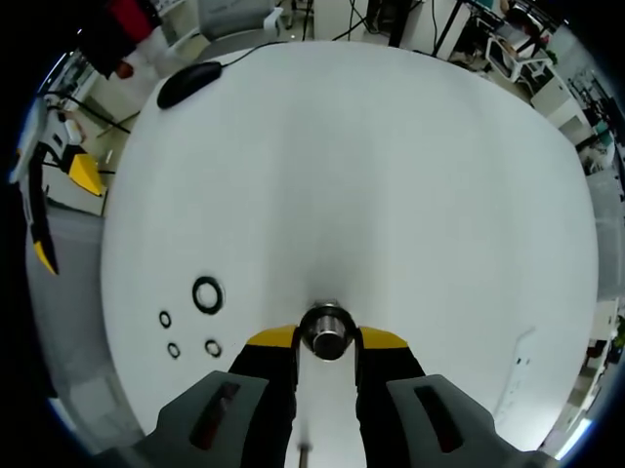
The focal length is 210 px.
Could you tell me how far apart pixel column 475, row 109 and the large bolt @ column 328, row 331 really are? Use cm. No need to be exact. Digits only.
34
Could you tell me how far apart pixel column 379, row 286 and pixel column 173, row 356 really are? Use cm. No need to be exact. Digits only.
22
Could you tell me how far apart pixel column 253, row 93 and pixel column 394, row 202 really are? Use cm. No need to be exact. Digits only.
21
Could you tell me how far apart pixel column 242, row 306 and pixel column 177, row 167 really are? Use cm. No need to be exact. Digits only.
17
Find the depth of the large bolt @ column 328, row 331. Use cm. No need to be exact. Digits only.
9
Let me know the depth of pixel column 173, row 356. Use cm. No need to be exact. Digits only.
15
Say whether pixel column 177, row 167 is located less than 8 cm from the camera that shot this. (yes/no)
No.
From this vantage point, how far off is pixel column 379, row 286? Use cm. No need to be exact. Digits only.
16
